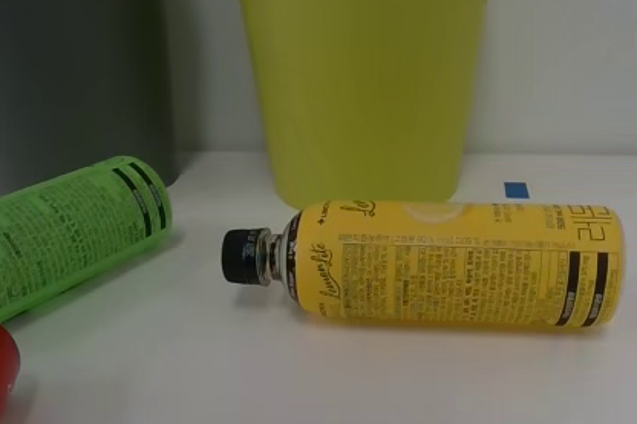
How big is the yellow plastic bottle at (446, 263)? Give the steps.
Physical size ≈ 20.4 cm
Edges: (222, 259), (622, 267)
Size in pixels = √((622 - 222)² + (267 - 259)²) = 400 px
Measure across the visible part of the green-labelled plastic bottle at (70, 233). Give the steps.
Physical size ≈ 6.1 cm
Edges: (46, 181), (91, 277)
Size in pixels = √((91 - 46)² + (277 - 181)²) = 106 px
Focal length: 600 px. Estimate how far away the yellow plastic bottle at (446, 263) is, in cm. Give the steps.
Distance = focal length · physical size / size in pixels = 600 · 20.4 / 400 = 30.6 cm
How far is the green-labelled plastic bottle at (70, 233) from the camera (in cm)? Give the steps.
Distance = focal length · physical size / size in pixels = 600 · 6.1 / 106 = 34.5 cm
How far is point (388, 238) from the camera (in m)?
0.299
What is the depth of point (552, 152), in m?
0.597
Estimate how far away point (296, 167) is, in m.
0.463
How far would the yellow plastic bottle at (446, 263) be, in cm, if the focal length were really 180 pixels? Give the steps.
Distance = focal length · physical size / size in pixels = 180 · 20.4 / 400 = 9.2 cm
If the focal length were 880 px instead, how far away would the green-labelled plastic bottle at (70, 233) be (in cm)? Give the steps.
Distance = focal length · physical size / size in pixels = 880 · 6.1 / 106 = 50.6 cm
